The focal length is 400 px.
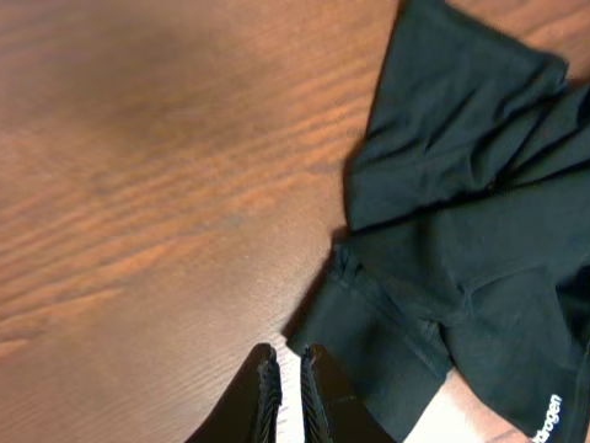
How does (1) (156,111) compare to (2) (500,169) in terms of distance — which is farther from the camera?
(2) (500,169)

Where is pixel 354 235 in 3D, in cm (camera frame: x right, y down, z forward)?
(4.6, 1.1, 31.3)

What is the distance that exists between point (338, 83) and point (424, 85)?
7.0 cm

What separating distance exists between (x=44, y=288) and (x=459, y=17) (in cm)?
39.0

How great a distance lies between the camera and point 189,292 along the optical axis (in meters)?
0.299

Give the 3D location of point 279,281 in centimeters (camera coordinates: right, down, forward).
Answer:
(-1.2, 4.6, 30.8)

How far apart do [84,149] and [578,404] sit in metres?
0.434

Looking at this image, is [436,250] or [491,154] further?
[491,154]

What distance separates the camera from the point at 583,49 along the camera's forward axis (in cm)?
35.2

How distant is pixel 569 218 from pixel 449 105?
0.132 meters

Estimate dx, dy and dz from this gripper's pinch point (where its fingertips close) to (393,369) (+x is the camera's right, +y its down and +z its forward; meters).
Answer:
(0.072, 0.071, 0.188)

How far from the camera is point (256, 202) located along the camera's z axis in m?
0.309

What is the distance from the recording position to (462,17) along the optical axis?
0.334 meters

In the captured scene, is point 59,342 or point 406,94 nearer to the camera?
point 59,342

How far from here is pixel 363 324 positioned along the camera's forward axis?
29.4 centimetres

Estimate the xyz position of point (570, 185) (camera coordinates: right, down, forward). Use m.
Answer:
(0.221, -0.029, 0.319)

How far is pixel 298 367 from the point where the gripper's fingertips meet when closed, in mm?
224

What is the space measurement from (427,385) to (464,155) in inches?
7.20

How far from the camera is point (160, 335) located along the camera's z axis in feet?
0.967

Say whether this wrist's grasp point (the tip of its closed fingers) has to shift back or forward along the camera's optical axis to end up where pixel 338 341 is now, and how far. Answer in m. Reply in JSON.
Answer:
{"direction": "forward", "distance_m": 0.199}

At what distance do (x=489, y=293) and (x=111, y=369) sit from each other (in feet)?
0.952

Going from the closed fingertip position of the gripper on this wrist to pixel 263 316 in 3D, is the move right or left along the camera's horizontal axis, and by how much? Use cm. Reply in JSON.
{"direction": "left", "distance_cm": 2.2}

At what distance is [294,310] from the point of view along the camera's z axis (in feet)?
1.011

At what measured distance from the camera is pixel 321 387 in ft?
0.241

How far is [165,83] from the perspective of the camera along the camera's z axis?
1.003 ft
